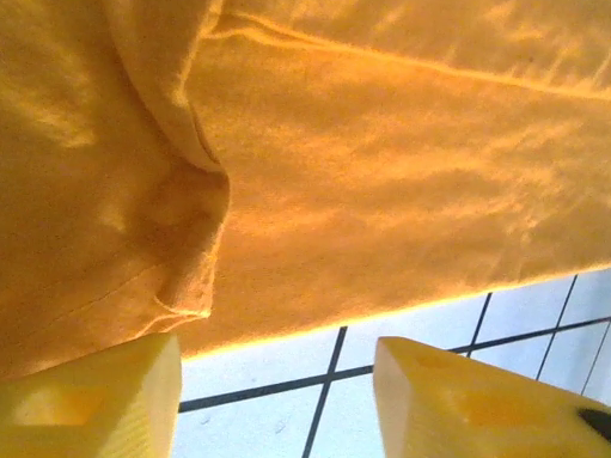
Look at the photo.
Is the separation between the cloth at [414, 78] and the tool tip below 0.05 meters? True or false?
False.
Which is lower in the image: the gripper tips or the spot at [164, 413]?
The spot at [164, 413].
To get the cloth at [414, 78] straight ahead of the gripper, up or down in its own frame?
Up.
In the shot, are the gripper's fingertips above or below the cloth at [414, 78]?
Below.
